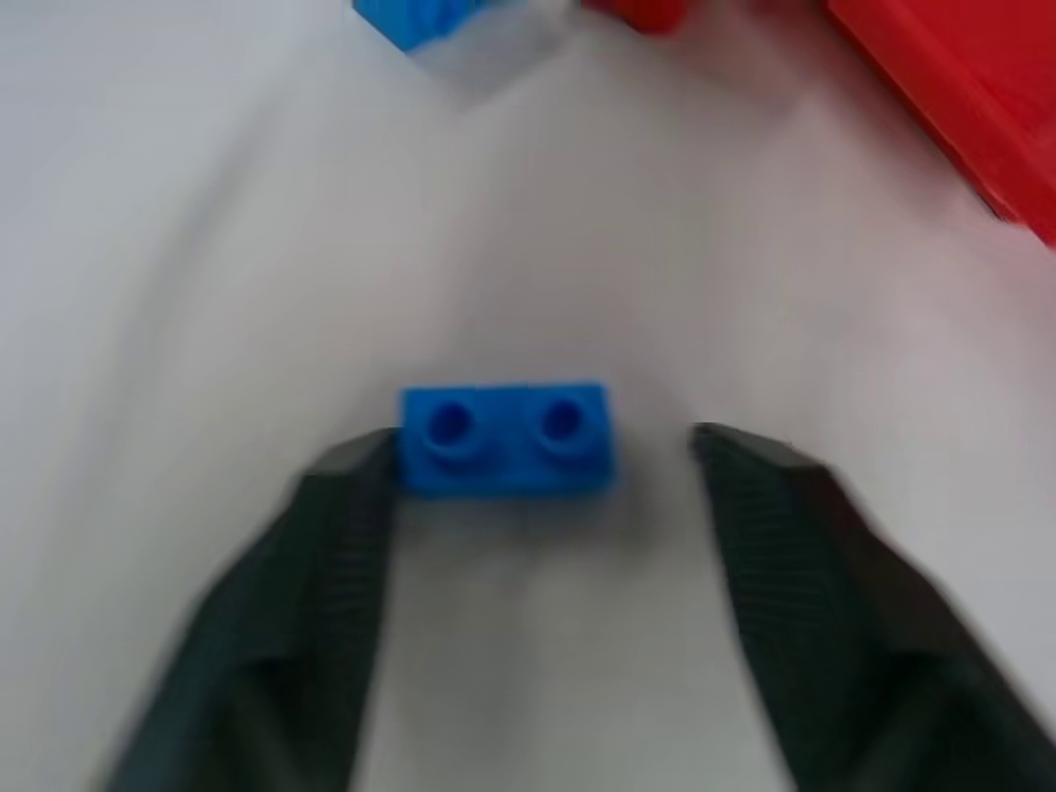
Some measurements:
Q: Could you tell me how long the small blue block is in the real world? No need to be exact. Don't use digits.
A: thirty-two millimetres
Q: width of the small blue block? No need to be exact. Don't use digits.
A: seventeen millimetres
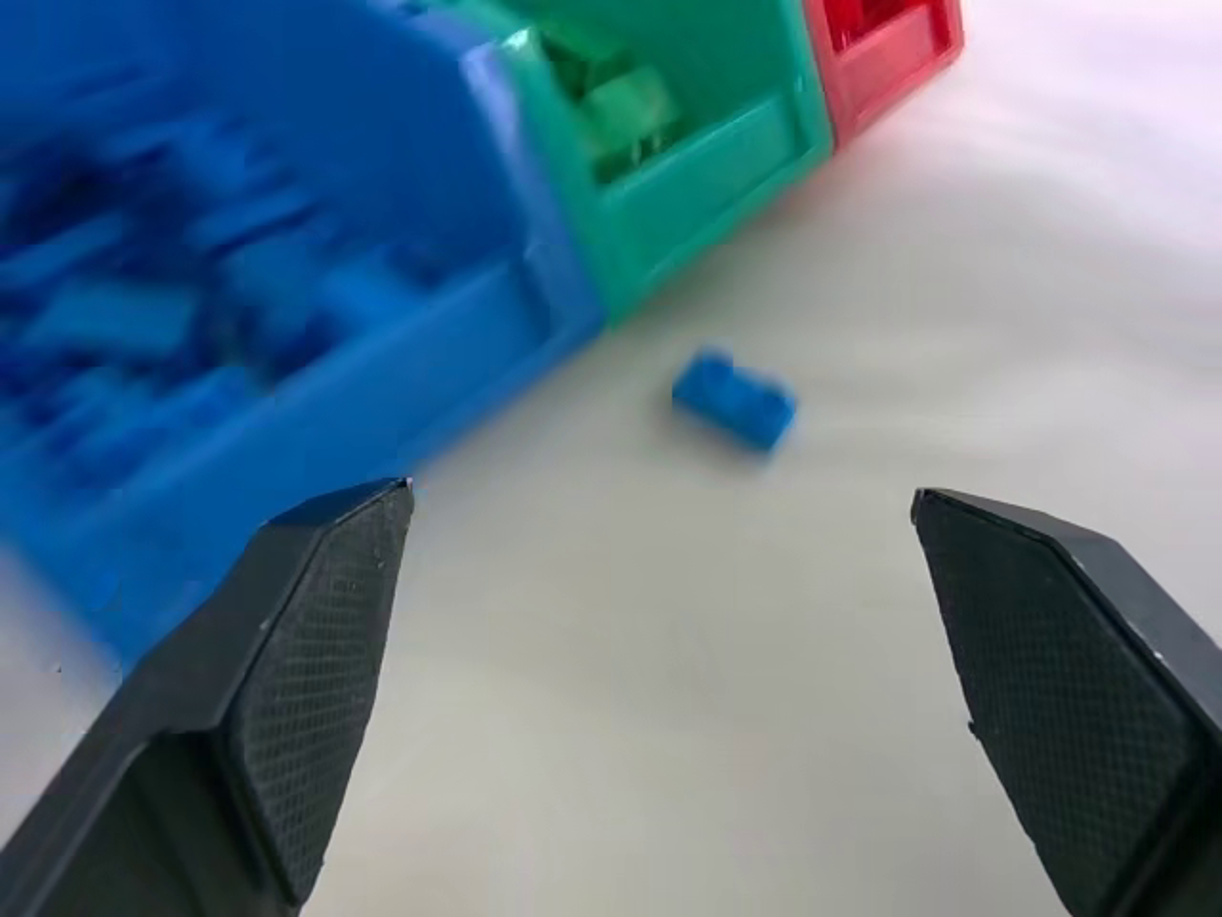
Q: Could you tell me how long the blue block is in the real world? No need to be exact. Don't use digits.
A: twenty-nine millimetres
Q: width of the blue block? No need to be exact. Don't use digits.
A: fifteen millimetres
